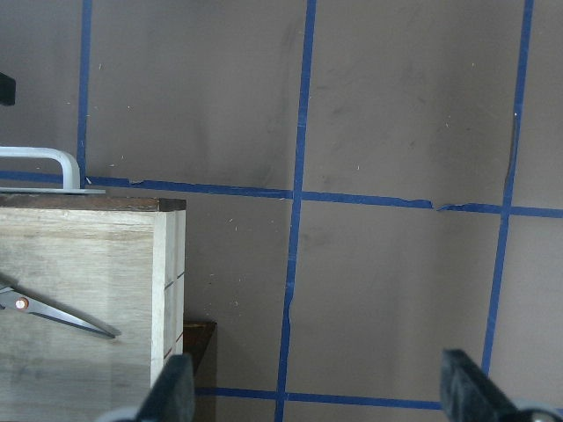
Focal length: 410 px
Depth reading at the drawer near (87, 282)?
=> about 0.350 m
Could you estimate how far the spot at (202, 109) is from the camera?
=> about 0.451 m
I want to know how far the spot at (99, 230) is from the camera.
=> about 0.351 m
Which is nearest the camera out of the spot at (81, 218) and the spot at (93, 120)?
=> the spot at (81, 218)
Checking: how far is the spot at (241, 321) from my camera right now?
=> about 0.476 m
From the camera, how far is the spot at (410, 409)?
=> about 0.487 m
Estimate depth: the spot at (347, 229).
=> about 0.465 m
